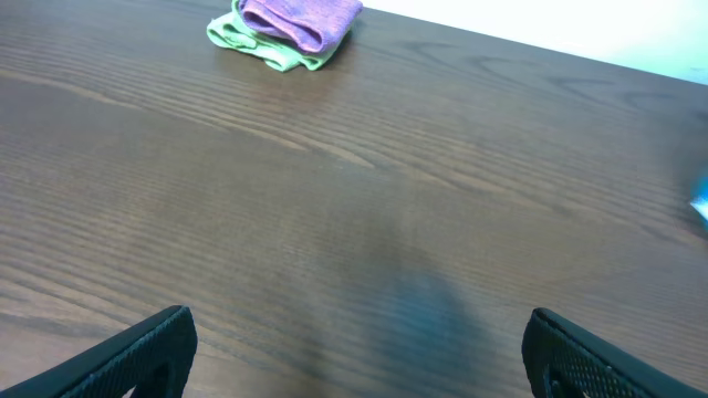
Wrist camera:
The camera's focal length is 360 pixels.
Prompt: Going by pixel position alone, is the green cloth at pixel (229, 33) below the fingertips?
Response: no

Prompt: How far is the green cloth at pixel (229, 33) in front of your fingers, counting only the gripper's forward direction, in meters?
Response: about 0.364 m

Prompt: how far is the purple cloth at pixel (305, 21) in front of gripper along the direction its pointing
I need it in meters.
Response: about 0.342 m

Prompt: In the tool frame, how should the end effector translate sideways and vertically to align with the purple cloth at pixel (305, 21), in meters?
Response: left by 0.052 m, then up by 0.075 m

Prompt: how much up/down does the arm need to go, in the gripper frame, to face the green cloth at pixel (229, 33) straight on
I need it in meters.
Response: up by 0.063 m

